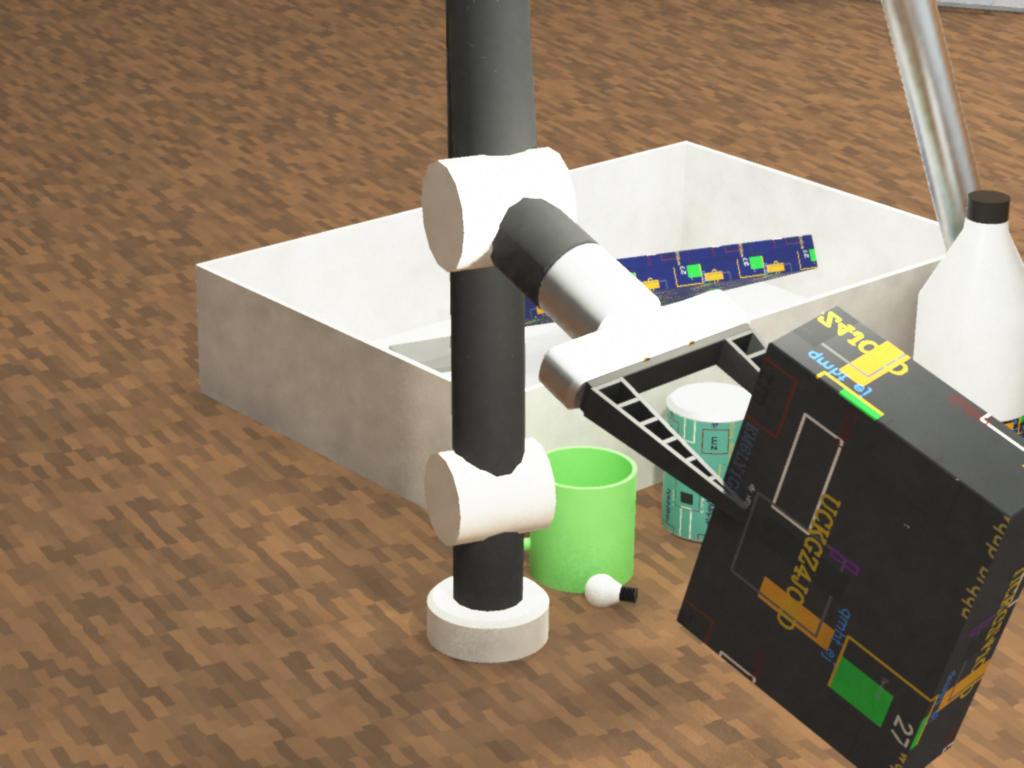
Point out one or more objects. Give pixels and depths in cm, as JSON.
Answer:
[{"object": "bulb", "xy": [608, 591], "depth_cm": 188.0}, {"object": "box", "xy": [863, 545], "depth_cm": 131.7}]

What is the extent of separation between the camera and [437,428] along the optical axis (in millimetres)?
2011

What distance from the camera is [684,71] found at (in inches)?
129.82

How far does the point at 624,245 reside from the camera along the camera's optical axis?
101.19 inches

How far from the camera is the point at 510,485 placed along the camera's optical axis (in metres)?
1.772

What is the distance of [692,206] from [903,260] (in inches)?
11.06

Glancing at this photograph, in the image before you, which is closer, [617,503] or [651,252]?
[617,503]

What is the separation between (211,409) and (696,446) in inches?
19.20

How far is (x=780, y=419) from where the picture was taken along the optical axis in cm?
132.5

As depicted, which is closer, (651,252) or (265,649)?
(265,649)

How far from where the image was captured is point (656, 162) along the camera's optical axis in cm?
256.5

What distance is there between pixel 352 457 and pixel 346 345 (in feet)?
0.321

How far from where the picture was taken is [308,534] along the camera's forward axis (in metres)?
2.002

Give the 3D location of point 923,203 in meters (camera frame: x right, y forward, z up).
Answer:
(0.452, 2.801, 0.198)

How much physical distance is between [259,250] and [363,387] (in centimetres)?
24.5

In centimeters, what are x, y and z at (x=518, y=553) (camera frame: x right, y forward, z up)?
(0.5, 180.4, -12.0)

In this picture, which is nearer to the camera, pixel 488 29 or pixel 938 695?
pixel 938 695

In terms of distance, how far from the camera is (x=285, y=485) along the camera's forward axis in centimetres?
208.7
